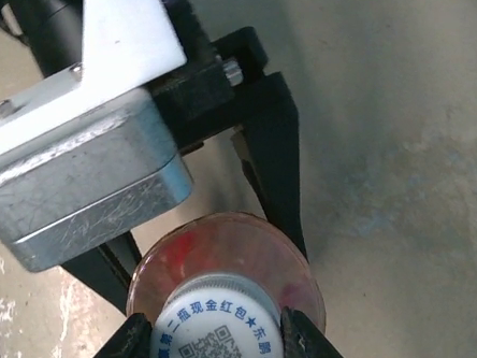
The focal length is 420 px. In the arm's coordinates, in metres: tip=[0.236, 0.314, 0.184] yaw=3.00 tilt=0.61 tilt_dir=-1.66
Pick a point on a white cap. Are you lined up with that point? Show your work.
White cap: pixel (216, 348)
Spot straight below the gripper: (217, 333)
Offset right in the image ≈ -0.001 m
Offset up in the image ≈ -0.001 m
Image right, in the arm's axes = (cos(yaw), sin(yaw)) = (cos(3.00), sin(3.00)) = (-0.990, 0.141)
Image up, in the arm's axes = (-sin(yaw), cos(yaw)) = (-0.141, -0.990)
Move = offset right × image right + offset up × image up = -0.001 × (-0.990, 0.141) + (-0.001) × (-0.141, -0.990) = (0.001, 0.001) m
Goal = tip + move = (0.236, 0.314) + (0.001, 0.001) = (0.237, 0.315) m
Distance to move = √(0.001² + 0.001²) = 0.001 m
Lined up (within 0.02 m)? 0.001 < 0.02, so yes
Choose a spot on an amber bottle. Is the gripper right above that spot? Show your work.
Amber bottle: pixel (190, 257)
Spot straight below the gripper: (217, 333)
Offset right in the image ≈ -0.010 m
Offset up in the image ≈ 0.017 m
Image right, in the arm's axes = (cos(yaw), sin(yaw)) = (cos(3.00), sin(3.00)) = (-0.990, 0.141)
Image up, in the arm's axes = (-sin(yaw), cos(yaw)) = (-0.141, -0.990)
Move = offset right × image right + offset up × image up = -0.010 × (-0.990, 0.141) + 0.017 × (-0.141, -0.990) = (0.008, -0.018) m
Goal = tip + move = (0.236, 0.314) + (0.008, -0.018) = (0.244, 0.296) m
Distance to move = √(0.008² + (-0.018)²) = 0.01970 m
Lined up (within 0.02 m)? 0.01970 < 0.02, so yes
